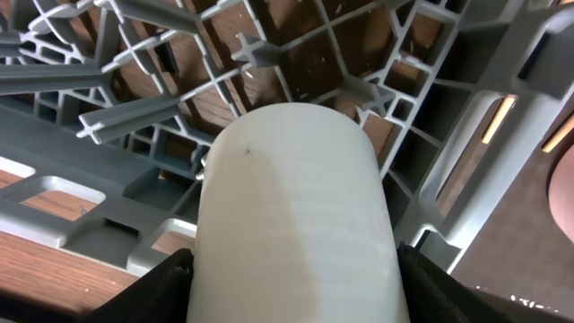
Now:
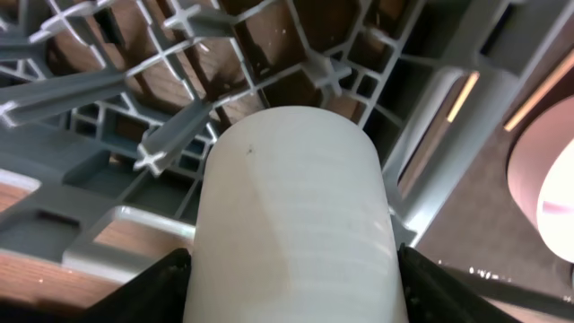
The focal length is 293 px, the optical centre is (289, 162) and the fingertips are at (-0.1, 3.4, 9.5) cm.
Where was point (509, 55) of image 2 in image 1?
[548, 79]
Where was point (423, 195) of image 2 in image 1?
[464, 214]
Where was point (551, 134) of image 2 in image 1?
out of view
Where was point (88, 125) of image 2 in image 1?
[143, 144]
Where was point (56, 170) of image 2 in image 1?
[117, 184]
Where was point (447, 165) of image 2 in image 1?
[488, 186]
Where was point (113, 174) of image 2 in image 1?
[161, 190]
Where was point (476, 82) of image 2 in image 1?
[513, 105]
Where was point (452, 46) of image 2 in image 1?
[488, 71]
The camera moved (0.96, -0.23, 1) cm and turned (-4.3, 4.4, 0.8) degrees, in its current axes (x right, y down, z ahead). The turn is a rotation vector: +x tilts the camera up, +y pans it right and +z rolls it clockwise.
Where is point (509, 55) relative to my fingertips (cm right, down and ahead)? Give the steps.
Same point in image 1: (548, 79)
Lens distortion: small
Corrected for the turn = (548, 79) rotated by (4.3, -4.4, -0.8) degrees = (515, 57)
Parallax in x = 515 − 509 = 6 px, too small to triangulate
Depth ≈ 10.0 cm
Right of the camera = (x − centre x) × depth ÷ focal length = (509 − 289) × 10.0 ÷ 293 = 7.5 cm
Down from the camera = (y − centre y) × depth ÷ focal length = (55 − 162) × 10.0 ÷ 293 = -3.7 cm
From the fingertips = (right, down, depth) − fingertips = (7.5, -3.7, 10.0) − (-0.1, 3.4, 9.5) = (7.6, -7.1, 0.5) cm
Between the fingers? no
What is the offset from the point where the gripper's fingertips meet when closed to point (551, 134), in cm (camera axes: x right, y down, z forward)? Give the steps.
Same point in image 1: out of view, so can't triangulate
Depth ≈ 17.6 cm
Right of the camera ≈ 16.0 cm
Down from the camera ≈ -1.7 cm
From the fingertips = (right, down, depth) − fingertips = (16.0, -1.7, 17.6) − (-0.1, 3.4, 9.5) = (16.1, -5.1, 8.1) cm
Between the fingers? no
